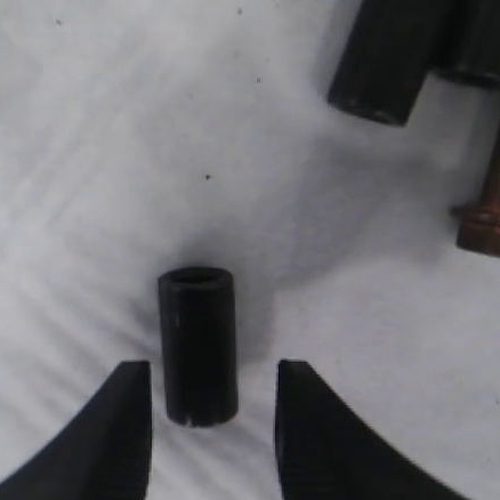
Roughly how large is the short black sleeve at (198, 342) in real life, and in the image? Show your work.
Real size: about 3.7 cm
Edges: (195, 267), (202, 427)
Size in the image = sqrt((202 - 195)^2 + (427 - 267)^2) = 160 px
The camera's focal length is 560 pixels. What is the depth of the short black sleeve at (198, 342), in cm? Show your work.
Depth = focal length * real size / size in the image = 560 * 3.7 / 160 = 12.9 cm
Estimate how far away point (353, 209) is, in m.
0.14
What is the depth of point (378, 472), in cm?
7.6
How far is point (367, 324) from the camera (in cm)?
14.2
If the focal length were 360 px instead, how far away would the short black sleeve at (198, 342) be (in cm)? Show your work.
Depth = focal length * real size / size in the image = 360 * 3.7 / 160 = 8.3 cm
